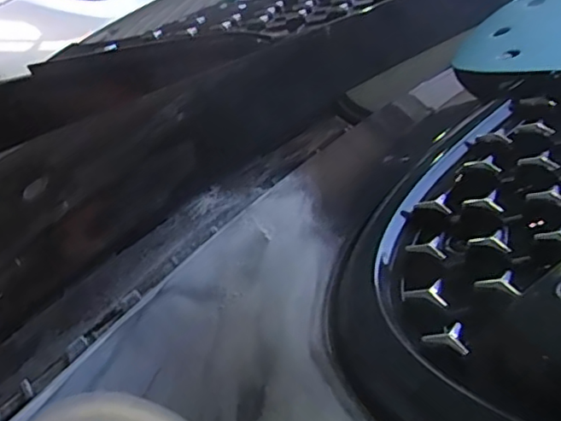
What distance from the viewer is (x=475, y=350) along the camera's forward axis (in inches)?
8.07

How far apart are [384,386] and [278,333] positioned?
5.5cm

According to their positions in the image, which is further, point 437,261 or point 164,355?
point 164,355

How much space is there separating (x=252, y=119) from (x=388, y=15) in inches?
4.75

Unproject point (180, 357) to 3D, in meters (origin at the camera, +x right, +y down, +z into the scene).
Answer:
(-0.045, 0.066, 0.275)

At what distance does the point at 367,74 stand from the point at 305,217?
0.414 feet

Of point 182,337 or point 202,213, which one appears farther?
point 202,213

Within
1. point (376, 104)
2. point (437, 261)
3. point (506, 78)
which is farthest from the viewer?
point (376, 104)

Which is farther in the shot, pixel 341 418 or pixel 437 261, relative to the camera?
pixel 437 261

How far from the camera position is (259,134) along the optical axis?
36.2cm

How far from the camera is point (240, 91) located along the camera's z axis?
37.3 centimetres

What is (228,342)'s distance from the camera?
26.5 cm

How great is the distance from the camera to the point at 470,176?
270mm

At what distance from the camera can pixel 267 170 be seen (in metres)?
0.346

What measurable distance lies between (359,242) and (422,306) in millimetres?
42

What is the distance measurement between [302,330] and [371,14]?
0.242m

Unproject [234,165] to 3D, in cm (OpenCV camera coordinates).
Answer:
(-2.7, -2.6, 35.8)

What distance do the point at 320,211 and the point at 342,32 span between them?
0.500 feet

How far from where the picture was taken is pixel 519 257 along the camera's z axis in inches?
9.18

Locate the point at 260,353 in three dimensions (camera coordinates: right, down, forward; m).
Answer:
(-0.008, 0.059, 0.251)

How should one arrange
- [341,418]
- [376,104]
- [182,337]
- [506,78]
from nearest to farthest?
[341,418] < [182,337] < [506,78] < [376,104]

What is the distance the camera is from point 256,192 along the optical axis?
1.099ft

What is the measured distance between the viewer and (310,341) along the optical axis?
23.8 centimetres
